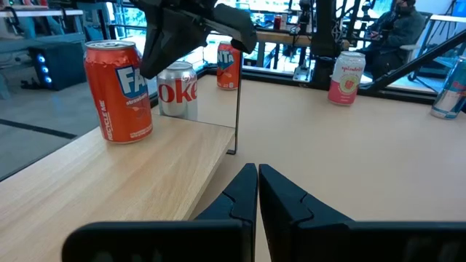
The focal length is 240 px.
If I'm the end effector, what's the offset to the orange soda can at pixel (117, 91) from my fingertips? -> The gripper-frame move from the fingertips to the orange soda can at pixel (117, 91) is 0.150 metres to the left, 0.008 metres up and 0.181 metres forward.
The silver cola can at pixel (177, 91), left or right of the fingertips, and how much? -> Centering the tool tip on the silver cola can at pixel (177, 91) calls for a sideways translation of 0.106 metres to the left.
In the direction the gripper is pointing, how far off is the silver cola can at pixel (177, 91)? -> The along-axis distance from the fingertips to the silver cola can at pixel (177, 91) works out to 0.289 metres.
